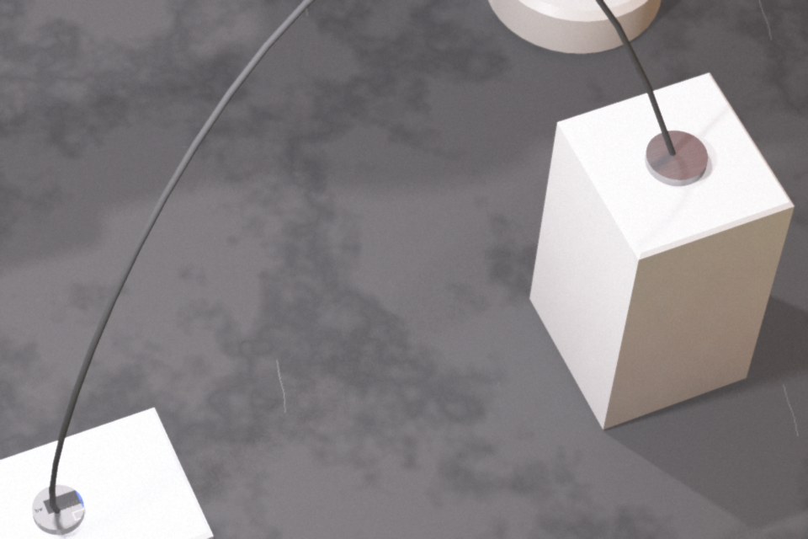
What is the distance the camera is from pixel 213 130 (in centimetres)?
149.3

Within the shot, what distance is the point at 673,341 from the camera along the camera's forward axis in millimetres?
1354

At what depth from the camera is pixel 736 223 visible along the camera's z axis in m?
1.29

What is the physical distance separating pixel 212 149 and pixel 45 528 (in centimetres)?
26.0

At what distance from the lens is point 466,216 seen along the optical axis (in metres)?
1.47

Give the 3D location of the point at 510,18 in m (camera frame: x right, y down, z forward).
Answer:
(0.058, -0.136, 1.531)

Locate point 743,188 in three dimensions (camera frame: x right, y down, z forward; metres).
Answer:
(0.156, -0.037, 1.301)

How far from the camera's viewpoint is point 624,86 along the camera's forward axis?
5.001ft

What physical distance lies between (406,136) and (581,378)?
0.585 feet

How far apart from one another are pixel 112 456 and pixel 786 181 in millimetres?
397

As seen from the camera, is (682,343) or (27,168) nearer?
(682,343)

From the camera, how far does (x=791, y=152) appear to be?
1504mm

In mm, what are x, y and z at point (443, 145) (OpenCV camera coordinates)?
(21, -66, 1495)

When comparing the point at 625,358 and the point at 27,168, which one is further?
the point at 27,168

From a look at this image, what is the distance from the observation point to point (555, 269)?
1388 millimetres

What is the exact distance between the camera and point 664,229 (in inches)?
50.59

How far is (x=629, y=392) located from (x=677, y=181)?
0.13 m

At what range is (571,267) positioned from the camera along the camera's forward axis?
1.36 meters

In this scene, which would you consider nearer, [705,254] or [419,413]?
[705,254]

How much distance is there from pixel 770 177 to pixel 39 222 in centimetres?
38.7

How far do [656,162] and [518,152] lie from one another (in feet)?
0.67
